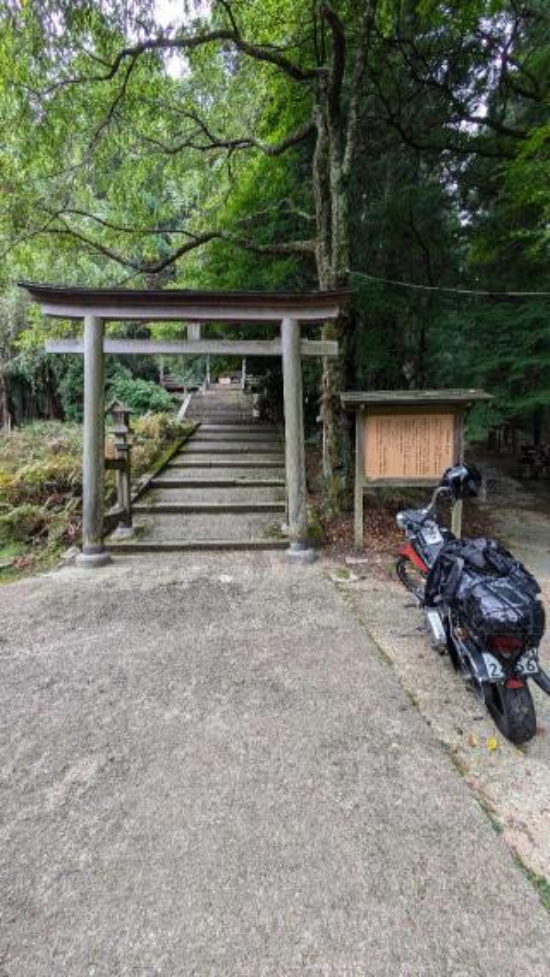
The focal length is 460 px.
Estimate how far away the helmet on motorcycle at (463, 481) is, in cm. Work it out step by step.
Edges: (439, 482), (482, 482)
Physical size ≈ 31.7 cm
Apparent size = 482 − 439 = 43 px
Distance from the camera = focal length × physical size ÷ apparent size = 460 × 31.7 ÷ 43 = 339.1 cm
